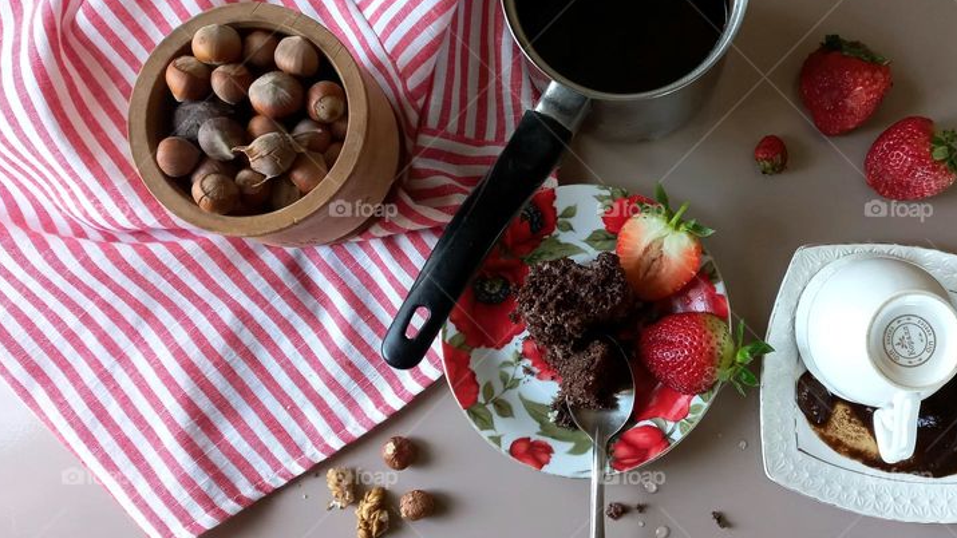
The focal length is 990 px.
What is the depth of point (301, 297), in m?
0.47
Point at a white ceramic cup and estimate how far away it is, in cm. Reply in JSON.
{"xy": [880, 340], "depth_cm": 40.8}
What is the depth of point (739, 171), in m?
0.49
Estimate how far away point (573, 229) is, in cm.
46.5
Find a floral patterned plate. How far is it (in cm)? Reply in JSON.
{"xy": [518, 364], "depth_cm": 46.0}
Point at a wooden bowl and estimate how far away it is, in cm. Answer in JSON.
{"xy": [341, 180], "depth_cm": 39.4}
